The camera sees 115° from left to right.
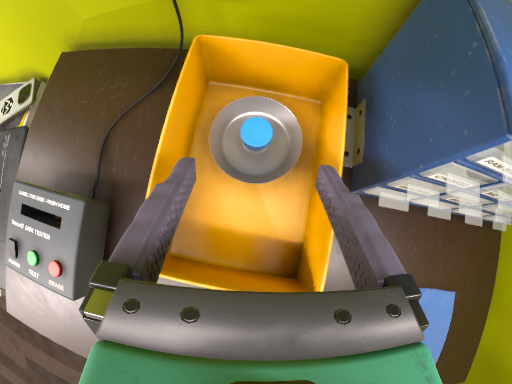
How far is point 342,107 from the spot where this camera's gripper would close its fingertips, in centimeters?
10.6

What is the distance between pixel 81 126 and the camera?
0.285m

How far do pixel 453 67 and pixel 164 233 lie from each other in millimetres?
194

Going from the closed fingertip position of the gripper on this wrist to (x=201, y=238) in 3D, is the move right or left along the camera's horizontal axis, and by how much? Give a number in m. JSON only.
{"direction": "left", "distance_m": 0.060}

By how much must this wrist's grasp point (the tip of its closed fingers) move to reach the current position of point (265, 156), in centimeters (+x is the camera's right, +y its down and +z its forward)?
(1.0, -2.6, 11.5)

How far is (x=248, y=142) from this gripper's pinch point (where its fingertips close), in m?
0.086

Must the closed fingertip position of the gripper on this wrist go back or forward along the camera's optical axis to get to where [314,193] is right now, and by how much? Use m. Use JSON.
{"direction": "forward", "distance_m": 0.098}

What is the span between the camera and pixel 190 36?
0.298 m

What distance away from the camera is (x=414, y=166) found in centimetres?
16.2

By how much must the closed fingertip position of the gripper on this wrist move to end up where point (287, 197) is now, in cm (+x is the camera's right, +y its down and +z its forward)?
(3.4, 1.9, 11.2)

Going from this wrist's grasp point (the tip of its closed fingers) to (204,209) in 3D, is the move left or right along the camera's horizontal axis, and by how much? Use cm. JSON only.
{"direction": "left", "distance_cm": 5.7}

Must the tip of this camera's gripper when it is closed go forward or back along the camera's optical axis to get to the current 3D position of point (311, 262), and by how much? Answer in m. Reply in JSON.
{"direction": "forward", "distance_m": 0.058}

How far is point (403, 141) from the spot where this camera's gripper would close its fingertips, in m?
0.123

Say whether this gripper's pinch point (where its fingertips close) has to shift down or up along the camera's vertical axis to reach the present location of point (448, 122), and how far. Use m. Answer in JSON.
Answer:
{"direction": "up", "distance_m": 0.031}

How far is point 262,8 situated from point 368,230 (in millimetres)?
261

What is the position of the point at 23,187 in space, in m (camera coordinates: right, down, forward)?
(-0.273, -0.005, 0.212)

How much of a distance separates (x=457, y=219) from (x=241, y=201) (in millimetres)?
309

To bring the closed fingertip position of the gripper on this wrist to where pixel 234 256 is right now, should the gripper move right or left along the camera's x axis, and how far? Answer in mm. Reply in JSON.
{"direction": "left", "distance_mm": 24}

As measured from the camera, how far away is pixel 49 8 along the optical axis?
0.210m

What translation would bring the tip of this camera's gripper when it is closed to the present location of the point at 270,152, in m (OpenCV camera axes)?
(0.016, -0.031, 0.116)
